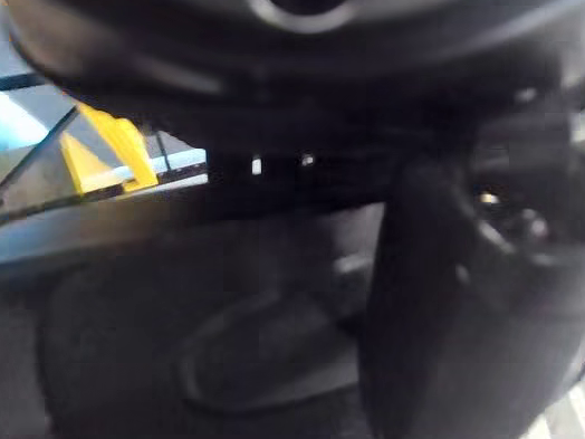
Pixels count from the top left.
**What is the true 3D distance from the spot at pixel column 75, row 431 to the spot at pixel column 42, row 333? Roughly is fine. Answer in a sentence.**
The spot at pixel column 75, row 431 and the spot at pixel column 42, row 333 sit about 20 mm from each other.

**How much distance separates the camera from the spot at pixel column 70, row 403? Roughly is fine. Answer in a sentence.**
Along the camera's viewing axis, the spot at pixel column 70, row 403 is 66 mm out.

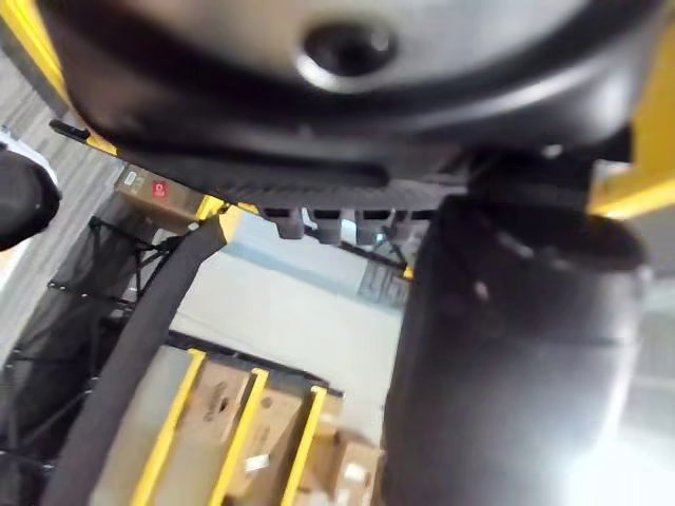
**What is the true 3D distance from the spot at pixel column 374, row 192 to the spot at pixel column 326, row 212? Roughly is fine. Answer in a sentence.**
The spot at pixel column 374, row 192 and the spot at pixel column 326, row 212 sit about 37 mm from each other.

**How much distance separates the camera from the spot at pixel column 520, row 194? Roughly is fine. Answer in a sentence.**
Along the camera's viewing axis, the spot at pixel column 520, row 194 is 51 mm out.

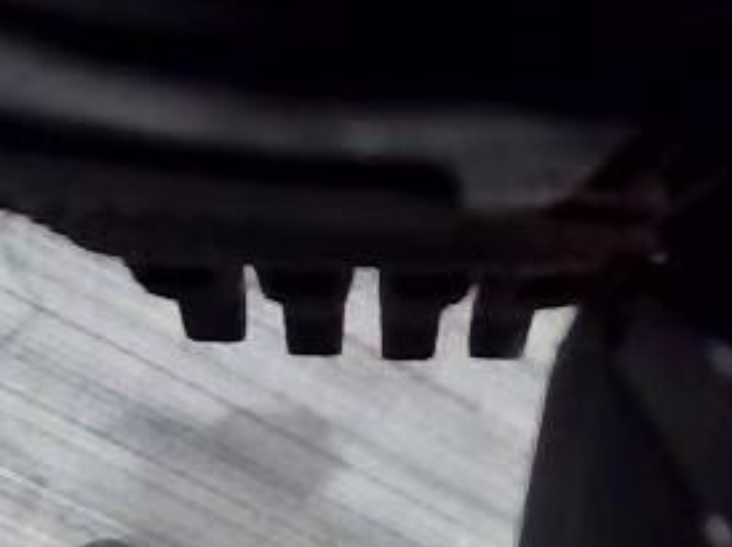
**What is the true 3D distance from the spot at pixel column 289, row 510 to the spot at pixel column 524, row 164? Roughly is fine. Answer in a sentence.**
The spot at pixel column 289, row 510 and the spot at pixel column 524, row 164 sit about 602 mm from each other.

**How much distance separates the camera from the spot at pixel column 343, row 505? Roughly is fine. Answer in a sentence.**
Along the camera's viewing axis, the spot at pixel column 343, row 505 is 639 mm out.

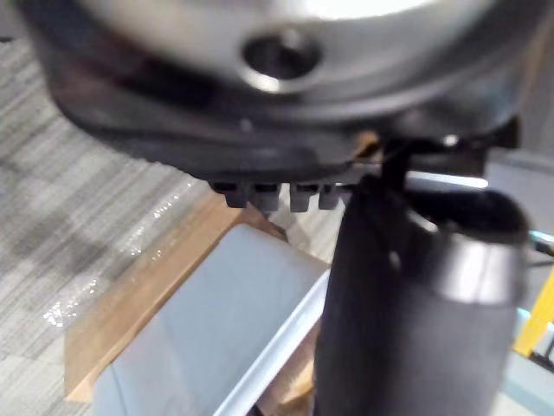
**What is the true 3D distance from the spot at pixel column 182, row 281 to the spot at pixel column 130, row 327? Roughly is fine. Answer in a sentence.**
The spot at pixel column 182, row 281 and the spot at pixel column 130, row 327 sit about 152 mm from each other.

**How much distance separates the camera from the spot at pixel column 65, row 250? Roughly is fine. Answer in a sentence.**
Along the camera's viewing axis, the spot at pixel column 65, row 250 is 631 mm out.

